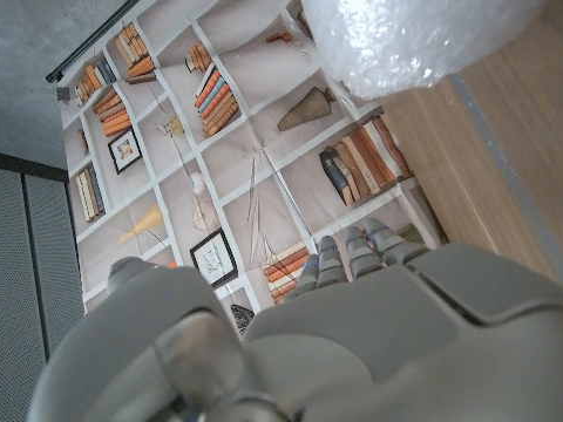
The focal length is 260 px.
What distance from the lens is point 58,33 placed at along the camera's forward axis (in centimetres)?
94.2

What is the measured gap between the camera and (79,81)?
0.905m

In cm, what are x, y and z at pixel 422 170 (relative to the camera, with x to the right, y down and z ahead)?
(24.1, -6.3, 43.8)

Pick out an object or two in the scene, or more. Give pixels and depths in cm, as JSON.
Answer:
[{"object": "bubble wrap", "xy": [413, 41], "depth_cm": 12.0}]

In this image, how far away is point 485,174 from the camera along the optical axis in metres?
0.262

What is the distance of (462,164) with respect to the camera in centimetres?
30.0

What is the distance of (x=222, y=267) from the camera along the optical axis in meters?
0.582

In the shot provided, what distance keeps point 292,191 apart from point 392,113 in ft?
0.771

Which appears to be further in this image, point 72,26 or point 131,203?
point 72,26

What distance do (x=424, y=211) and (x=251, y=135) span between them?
0.401 meters

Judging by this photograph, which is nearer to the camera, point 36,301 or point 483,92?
point 483,92

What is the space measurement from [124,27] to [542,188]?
3.627ft

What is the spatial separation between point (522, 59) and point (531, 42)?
0.012 meters

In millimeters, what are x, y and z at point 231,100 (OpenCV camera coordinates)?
(-124, -256, 667)

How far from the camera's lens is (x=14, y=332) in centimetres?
107.1

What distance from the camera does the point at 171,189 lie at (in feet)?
2.223

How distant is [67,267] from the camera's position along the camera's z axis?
133.6 cm
